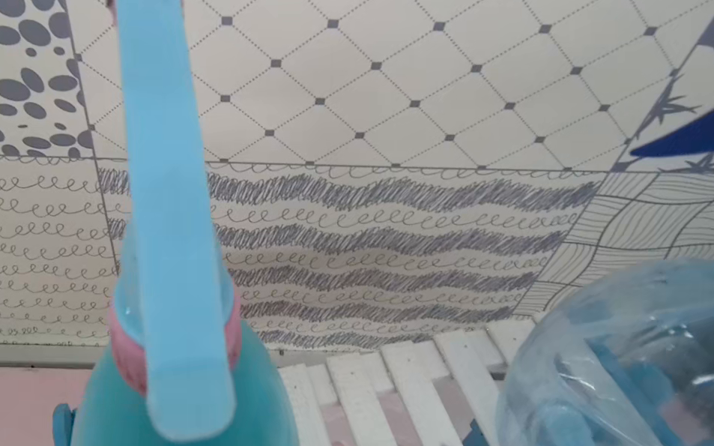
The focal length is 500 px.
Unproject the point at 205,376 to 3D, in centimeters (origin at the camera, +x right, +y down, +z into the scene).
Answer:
(-2.3, 2.2, 7.5)

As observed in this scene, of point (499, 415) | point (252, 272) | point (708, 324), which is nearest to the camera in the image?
point (708, 324)

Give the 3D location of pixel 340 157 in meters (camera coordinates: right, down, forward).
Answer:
(-0.016, -0.049, 0.406)

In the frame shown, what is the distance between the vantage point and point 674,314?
0.199 meters

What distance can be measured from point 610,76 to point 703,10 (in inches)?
2.23

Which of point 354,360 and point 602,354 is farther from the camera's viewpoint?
point 354,360

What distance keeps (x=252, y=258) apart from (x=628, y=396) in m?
0.332

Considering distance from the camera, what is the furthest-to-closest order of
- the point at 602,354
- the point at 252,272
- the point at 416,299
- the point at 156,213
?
the point at 416,299
the point at 252,272
the point at 602,354
the point at 156,213

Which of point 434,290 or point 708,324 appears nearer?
point 708,324

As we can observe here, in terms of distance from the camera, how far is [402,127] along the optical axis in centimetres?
39.7

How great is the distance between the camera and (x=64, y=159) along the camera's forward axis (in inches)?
14.01

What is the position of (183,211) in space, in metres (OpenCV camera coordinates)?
(-0.028, -0.002, 0.077)

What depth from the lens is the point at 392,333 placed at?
0.604 metres

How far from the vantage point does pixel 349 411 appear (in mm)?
264

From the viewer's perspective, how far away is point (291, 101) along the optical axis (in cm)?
36.1

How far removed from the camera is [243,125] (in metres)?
0.367

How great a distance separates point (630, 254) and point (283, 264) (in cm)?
32.5

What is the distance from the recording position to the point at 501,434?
0.266 m

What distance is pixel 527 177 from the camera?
0.459 m

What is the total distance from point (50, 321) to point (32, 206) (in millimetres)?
174

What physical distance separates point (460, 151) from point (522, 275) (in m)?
0.183

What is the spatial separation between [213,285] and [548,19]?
1.114 ft

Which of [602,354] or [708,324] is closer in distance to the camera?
[708,324]
